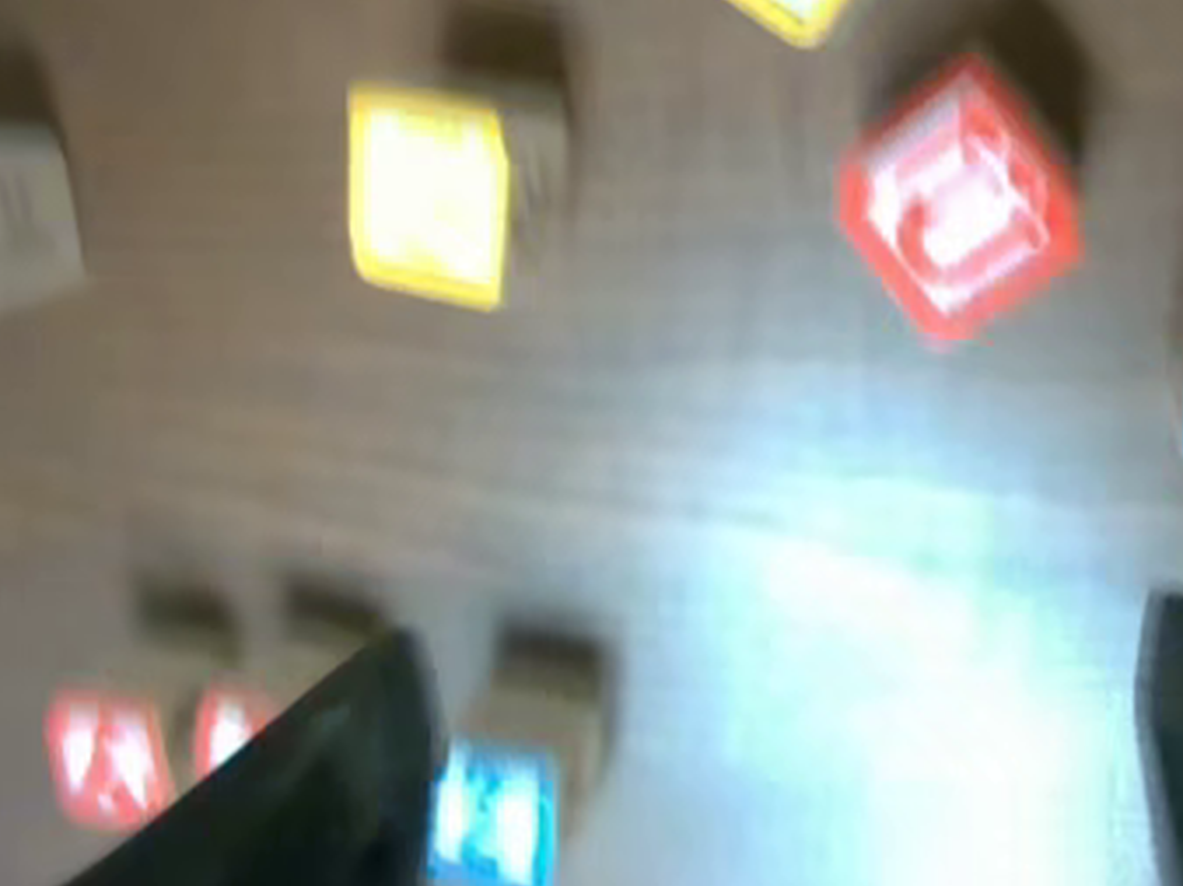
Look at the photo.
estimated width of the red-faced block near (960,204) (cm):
3.5
